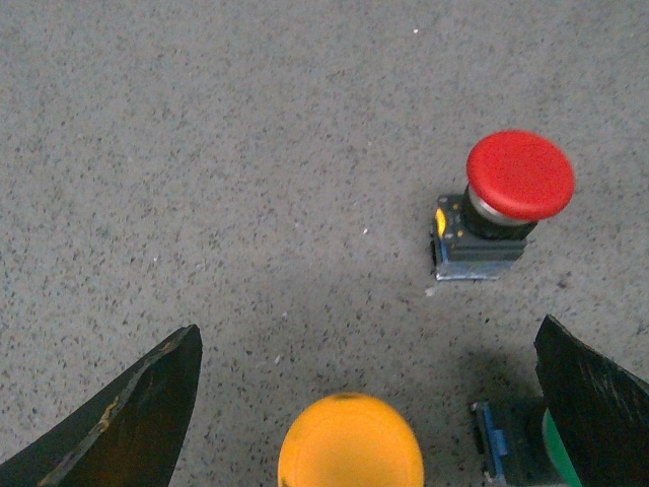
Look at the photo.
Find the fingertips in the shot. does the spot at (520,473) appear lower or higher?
The spot at (520,473) is lower in the shot.
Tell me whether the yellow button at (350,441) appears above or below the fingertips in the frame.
The yellow button at (350,441) appears below the fingertips in the frame.
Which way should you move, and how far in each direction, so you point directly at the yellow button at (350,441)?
To center the yellow button at (350,441) on the tool axis, the gripper moves 0.2 centimeters left and 2.7 centimeters down.
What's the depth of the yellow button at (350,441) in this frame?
From the viewpoint of this photo, the yellow button at (350,441) is 10.5 centimeters away.
